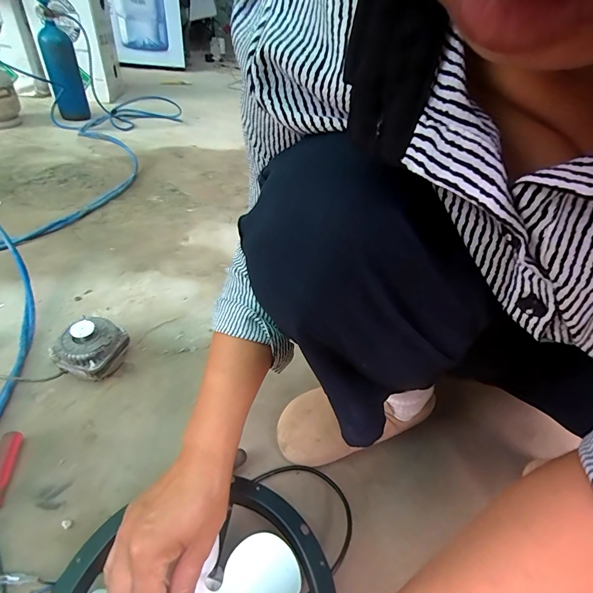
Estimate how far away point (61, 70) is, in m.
1.228
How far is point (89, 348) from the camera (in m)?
0.486
